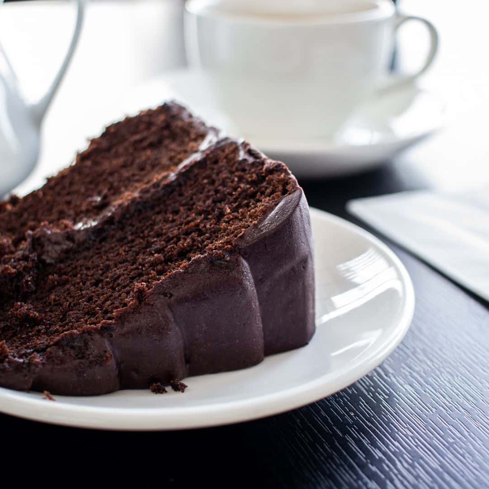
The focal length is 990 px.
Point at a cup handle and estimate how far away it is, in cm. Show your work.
Pixel: (428, 58)
Endpoints: (407, 83), (424, 19)
Size in the image = √((424 - 407)² + (83 - 19)²) = 66 px
Actual size ≈ 3.3 cm
Distance from the camera = focal length · actual size / size in the image = 990 · 3.3 / 66 = 49.5 cm
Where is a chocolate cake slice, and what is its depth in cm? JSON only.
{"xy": [118, 266], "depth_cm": 32.0}
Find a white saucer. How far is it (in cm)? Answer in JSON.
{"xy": [252, 391], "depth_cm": 28.2}
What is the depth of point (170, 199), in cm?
34.2
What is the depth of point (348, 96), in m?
0.47
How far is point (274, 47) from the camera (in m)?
0.46
